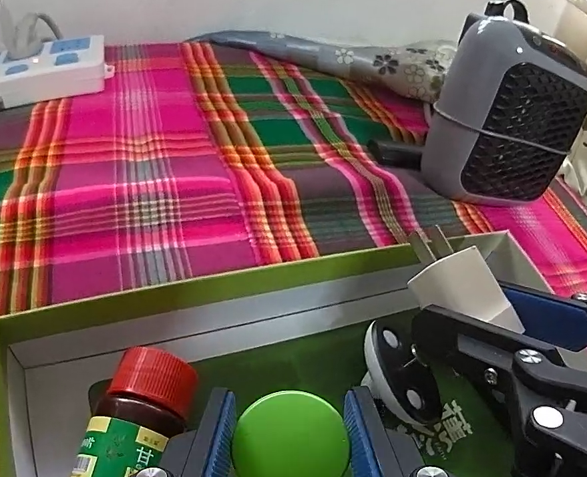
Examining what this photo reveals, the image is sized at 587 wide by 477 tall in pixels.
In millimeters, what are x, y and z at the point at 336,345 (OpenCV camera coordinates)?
(18, 44, 167)

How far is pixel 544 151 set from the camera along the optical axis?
0.236 metres

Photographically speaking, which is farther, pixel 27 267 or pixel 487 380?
pixel 27 267

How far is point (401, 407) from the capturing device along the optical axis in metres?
0.130

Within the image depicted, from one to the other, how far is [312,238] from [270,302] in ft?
0.205

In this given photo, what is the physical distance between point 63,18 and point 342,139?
30.2cm

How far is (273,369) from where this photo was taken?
0.501 ft

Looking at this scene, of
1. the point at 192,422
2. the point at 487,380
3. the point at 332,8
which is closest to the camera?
the point at 487,380

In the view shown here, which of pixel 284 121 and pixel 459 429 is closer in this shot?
pixel 459 429

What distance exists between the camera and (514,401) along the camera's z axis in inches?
3.45

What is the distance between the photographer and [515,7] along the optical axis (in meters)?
0.232

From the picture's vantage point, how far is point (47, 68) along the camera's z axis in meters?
0.247

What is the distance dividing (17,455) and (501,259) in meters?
0.235

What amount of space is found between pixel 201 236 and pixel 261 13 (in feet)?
1.016

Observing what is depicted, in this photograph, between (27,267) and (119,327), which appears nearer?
(119,327)

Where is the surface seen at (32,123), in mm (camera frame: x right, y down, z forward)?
(-176, -85, 234)

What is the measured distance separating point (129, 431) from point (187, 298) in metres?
0.052

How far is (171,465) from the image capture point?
77 millimetres

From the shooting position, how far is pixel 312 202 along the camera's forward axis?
0.224 metres

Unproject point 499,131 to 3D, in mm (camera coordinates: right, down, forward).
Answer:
(124, -68, 222)

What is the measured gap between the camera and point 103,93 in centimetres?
27.6

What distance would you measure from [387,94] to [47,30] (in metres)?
0.330

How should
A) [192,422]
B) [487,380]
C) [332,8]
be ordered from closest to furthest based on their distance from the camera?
[487,380]
[192,422]
[332,8]
